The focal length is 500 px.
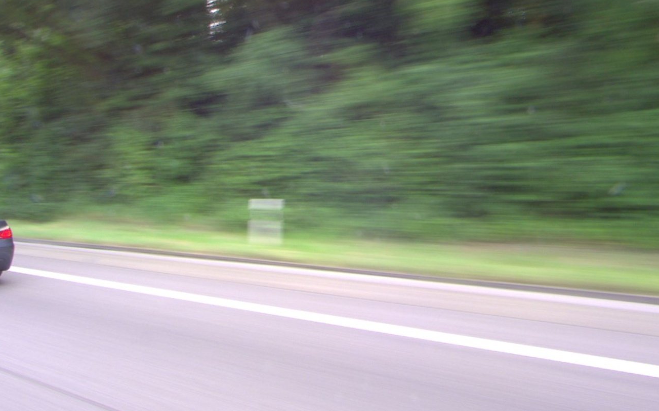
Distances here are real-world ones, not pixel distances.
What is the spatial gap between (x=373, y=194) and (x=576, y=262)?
4.95 metres

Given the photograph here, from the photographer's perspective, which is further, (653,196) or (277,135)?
(277,135)

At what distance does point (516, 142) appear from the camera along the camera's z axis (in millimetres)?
10671

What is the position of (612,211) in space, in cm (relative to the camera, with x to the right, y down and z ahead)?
(542, 10, 950)

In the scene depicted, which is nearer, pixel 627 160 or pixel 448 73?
pixel 627 160

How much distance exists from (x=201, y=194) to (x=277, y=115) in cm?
393

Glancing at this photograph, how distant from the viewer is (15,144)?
893 inches

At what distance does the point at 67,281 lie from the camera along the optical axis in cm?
848

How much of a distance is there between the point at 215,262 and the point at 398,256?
3785 mm

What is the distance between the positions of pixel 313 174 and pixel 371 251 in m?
3.67

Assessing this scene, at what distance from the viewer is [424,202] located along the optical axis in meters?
11.2

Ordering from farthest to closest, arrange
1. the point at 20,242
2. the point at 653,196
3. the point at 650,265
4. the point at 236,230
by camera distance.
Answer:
the point at 236,230 → the point at 653,196 → the point at 650,265 → the point at 20,242

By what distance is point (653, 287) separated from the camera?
681 cm

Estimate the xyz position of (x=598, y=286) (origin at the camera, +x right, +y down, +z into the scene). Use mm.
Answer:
(3809, 1106, 7075)

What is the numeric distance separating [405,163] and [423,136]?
2.56 feet

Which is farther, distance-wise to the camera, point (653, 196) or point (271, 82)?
point (271, 82)

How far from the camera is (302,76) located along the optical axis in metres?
15.3

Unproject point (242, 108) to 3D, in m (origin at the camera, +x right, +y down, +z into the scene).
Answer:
(-2.59, -2.78, 14.91)

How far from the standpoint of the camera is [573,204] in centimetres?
996

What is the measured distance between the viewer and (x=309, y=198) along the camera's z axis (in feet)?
44.8

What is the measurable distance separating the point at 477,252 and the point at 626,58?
4.96 m

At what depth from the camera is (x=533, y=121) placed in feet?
33.2

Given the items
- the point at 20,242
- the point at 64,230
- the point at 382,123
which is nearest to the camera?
the point at 20,242
